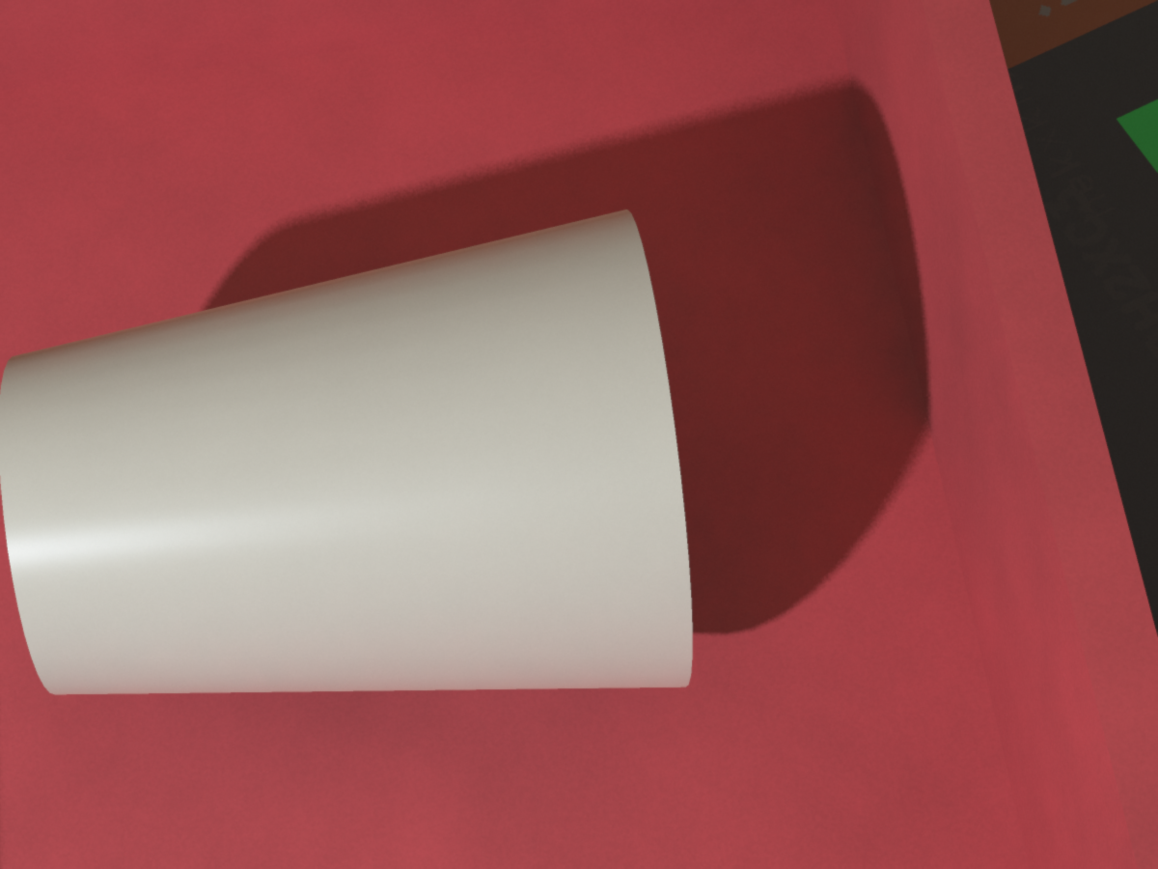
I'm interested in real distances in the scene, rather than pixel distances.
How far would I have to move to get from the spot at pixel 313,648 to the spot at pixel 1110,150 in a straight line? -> 22 centimetres
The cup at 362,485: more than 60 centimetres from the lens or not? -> nope
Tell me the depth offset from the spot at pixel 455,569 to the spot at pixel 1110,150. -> 12 centimetres
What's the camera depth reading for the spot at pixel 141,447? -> 40 centimetres
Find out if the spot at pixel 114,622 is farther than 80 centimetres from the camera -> nope
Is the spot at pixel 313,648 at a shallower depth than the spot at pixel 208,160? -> yep
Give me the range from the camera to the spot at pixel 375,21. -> 52 centimetres
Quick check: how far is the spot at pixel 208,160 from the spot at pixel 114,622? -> 14 centimetres
